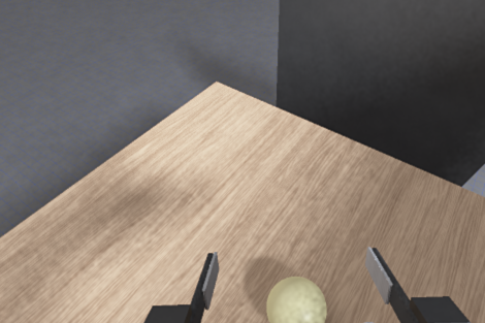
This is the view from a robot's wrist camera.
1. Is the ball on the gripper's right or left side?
right
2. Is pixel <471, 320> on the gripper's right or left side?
right
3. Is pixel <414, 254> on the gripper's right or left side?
right
